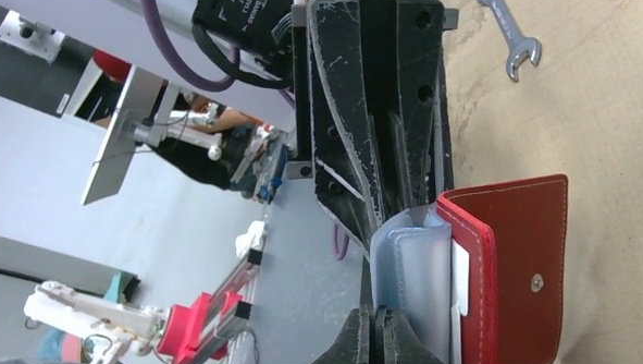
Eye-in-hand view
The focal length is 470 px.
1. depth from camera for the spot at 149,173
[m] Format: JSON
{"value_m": 3.15}
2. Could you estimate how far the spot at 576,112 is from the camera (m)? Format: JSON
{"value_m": 0.30}
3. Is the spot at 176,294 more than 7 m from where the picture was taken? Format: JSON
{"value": false}
